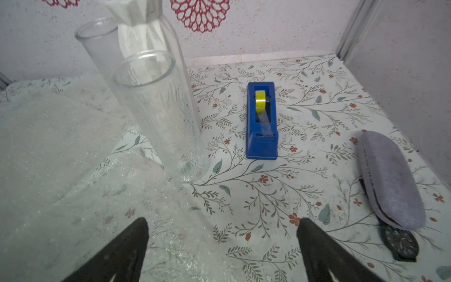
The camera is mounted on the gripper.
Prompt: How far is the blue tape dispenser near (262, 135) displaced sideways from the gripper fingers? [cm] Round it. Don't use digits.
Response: Six centimetres to the right

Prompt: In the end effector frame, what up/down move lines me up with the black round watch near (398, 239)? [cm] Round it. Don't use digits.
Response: Thirteen centimetres down

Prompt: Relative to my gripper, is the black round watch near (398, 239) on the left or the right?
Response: Right

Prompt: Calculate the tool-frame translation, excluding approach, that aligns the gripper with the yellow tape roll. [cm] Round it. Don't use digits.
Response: Seven centimetres to the right and two centimetres up

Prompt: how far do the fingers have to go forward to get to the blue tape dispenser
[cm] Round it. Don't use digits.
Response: Eighteen centimetres

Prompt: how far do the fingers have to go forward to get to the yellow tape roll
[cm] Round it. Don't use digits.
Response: Twenty-five centimetres

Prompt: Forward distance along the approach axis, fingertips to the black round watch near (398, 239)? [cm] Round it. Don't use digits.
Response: Eight centimetres

